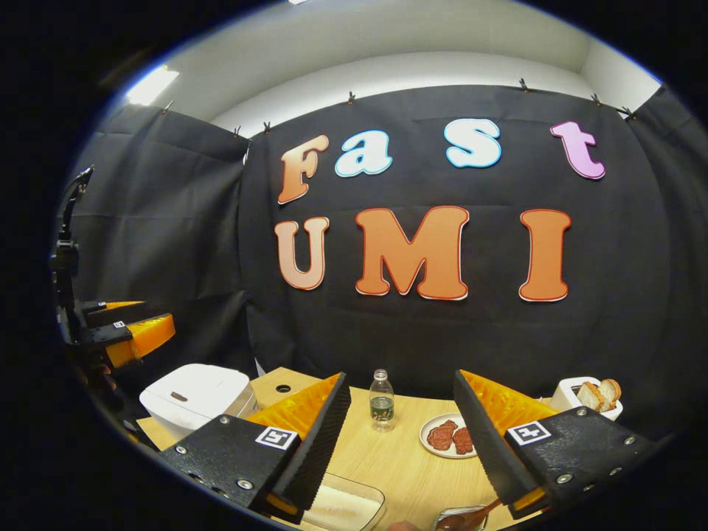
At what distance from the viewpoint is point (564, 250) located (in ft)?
1.57

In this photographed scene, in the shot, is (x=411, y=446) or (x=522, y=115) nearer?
(x=411, y=446)

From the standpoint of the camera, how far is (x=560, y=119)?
43.8 cm

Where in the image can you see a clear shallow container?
(344, 509)

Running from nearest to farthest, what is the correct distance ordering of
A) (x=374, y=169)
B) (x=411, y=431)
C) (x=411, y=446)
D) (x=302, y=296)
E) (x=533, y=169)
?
(x=411, y=446) < (x=411, y=431) < (x=533, y=169) < (x=374, y=169) < (x=302, y=296)

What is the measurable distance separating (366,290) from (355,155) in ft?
1.84

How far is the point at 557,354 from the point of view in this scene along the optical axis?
1.536 ft

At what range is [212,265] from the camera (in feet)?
3.41

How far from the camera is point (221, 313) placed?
1071mm

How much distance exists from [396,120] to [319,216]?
51.4 centimetres

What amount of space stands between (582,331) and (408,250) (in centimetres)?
63.5

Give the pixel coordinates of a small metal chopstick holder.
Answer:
(482, 524)

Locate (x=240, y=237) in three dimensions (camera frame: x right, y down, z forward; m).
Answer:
(-0.602, -0.167, 1.138)

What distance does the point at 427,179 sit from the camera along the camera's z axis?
2.250 feet

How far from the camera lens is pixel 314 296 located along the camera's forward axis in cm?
89.9

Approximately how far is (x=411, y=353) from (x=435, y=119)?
36.67 inches

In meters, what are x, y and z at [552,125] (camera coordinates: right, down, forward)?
(0.648, -0.578, 0.458)

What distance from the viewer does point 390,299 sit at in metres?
0.74

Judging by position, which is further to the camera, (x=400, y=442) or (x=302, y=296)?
(x=302, y=296)
